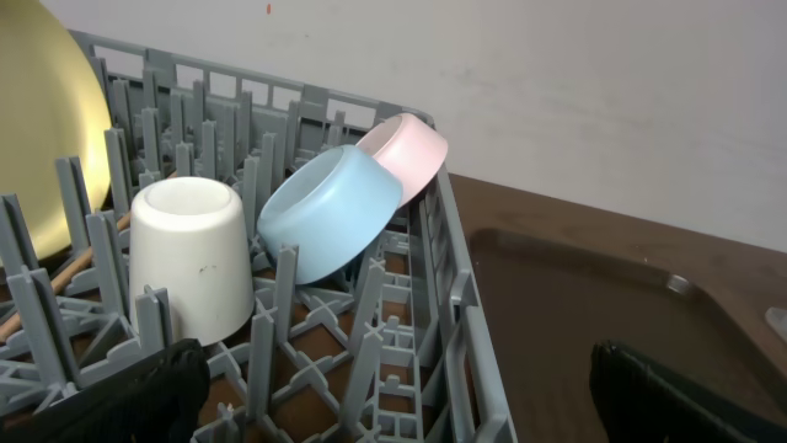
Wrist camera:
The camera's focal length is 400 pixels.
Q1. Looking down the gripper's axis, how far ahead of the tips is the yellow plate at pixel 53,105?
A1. 26.2 cm.

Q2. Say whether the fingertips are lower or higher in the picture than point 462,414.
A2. Higher.

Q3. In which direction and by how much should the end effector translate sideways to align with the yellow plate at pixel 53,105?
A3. Left 28.2 cm.

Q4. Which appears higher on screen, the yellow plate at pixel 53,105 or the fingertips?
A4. The yellow plate at pixel 53,105.

